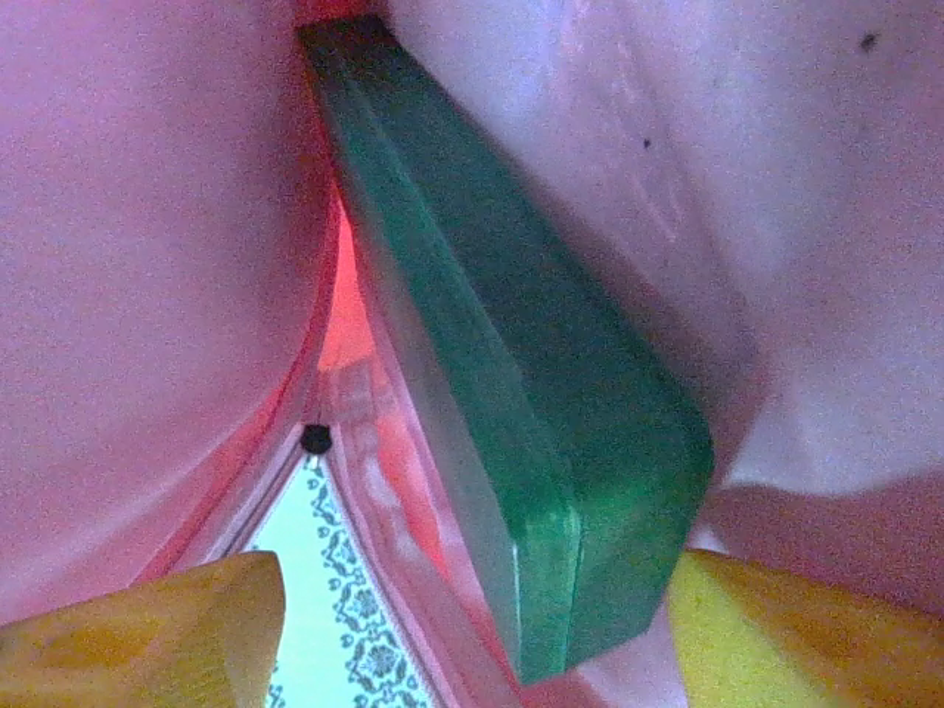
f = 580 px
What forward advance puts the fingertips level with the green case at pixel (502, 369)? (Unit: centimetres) 0.6 cm.
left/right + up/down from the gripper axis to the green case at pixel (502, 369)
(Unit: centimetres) Right by 0.4 cm, up by 3.5 cm.
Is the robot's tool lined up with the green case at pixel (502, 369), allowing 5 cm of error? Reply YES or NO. YES
